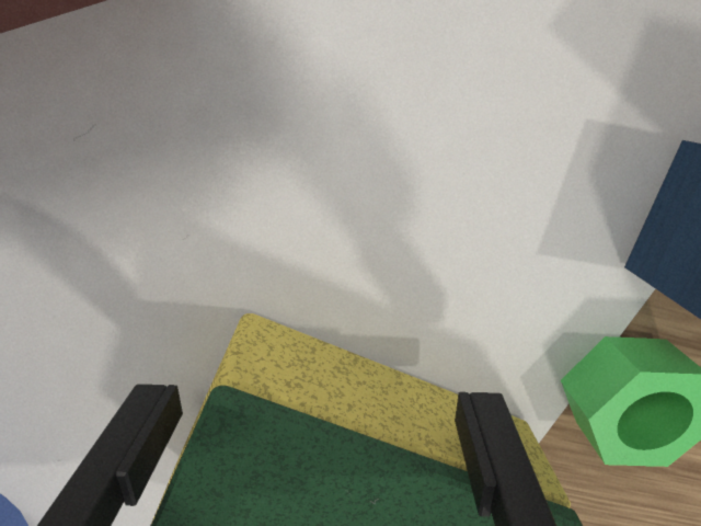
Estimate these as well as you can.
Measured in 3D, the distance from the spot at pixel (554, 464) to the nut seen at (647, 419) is 3.6 centimeters.
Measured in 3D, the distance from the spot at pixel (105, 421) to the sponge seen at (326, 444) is 8.4 centimeters.
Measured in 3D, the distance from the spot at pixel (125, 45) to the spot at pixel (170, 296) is 6.2 centimeters.
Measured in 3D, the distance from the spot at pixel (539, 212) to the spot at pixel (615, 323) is 4.3 centimeters.
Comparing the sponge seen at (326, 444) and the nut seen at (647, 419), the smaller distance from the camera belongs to the sponge.
